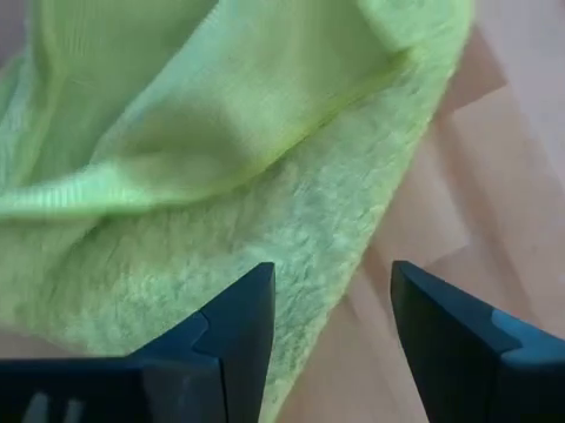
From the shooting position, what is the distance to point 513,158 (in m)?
0.148

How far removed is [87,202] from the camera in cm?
13.4

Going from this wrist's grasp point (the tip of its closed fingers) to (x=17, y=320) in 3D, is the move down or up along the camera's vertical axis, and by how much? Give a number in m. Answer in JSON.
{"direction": "down", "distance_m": 0.020}

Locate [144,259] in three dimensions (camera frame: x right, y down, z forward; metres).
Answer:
(-0.050, 0.017, 0.142)

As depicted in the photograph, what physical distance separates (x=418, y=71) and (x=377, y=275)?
8.0cm

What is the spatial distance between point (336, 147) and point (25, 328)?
13.1 cm

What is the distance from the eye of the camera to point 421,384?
84 millimetres

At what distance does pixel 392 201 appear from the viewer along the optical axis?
14.6 centimetres

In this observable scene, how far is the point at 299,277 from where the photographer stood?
13.9 centimetres

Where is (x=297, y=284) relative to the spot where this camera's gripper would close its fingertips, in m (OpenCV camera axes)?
(-0.010, 0.008, 0.031)

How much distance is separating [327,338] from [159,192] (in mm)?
82

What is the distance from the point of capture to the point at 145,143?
14.0cm

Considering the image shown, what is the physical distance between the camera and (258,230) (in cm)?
14.2

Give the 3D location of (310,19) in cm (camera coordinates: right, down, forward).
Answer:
(1.1, -7.3, 14.4)

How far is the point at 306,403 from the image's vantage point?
141 mm

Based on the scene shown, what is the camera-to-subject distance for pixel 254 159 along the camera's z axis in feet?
0.460

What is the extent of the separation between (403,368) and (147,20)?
16.5 centimetres

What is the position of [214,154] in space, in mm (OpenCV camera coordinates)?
(-24, -21, 141)

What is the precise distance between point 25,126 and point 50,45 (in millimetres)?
31

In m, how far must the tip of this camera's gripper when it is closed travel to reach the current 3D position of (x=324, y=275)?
0.031

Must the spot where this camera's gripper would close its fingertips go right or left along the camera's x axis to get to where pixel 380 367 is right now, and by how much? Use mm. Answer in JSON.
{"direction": "right", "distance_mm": 22}

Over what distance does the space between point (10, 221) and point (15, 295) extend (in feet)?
0.088
